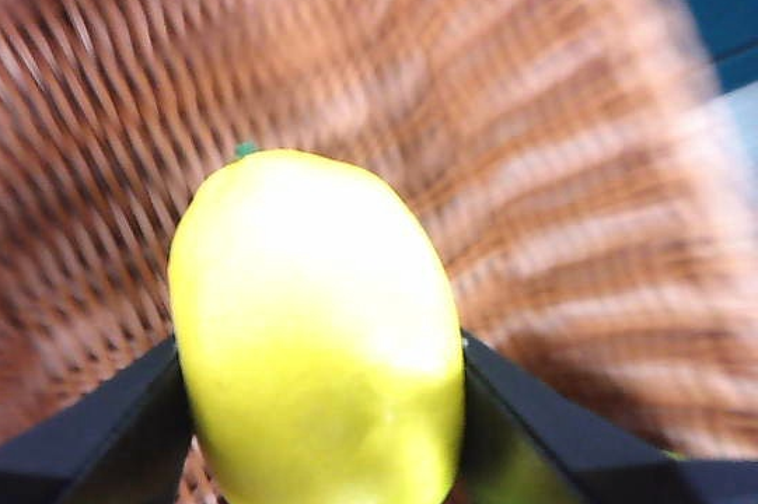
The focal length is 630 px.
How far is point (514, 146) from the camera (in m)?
0.170
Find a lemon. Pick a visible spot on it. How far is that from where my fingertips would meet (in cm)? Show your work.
Where the fingertips would meet: at (320, 343), depth ≈ 13.3 cm
Lemon: at (317, 426), depth ≈ 9.4 cm
Ahead = object depth - fingertip depth = 9.4 - 13.3 = -3.9 cm
Right of the fingertips ≈ 0.0 cm
Down from the fingertips ≈ 0.4 cm
Straight-line distance = sqrt(ahead^2 + right^2 + down^2) = sqrt((-3.9)^2 + 0.0^2 + 0.4^2) = 3.9 cm
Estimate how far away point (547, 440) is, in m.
0.086
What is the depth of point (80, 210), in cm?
17.3
